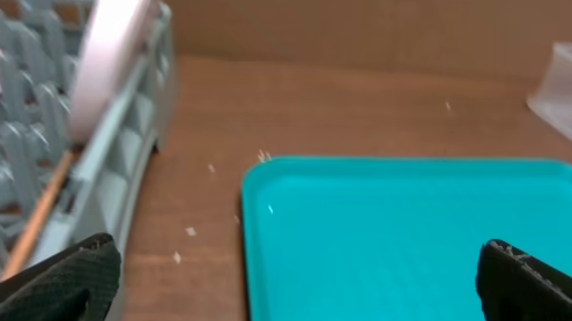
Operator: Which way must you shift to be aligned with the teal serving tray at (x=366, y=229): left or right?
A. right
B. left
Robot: A
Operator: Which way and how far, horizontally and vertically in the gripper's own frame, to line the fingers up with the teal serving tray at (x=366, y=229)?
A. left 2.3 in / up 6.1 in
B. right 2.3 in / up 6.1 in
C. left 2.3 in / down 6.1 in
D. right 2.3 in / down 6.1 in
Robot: D
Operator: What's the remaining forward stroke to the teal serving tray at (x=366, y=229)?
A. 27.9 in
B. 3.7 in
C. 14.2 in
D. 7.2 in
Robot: D
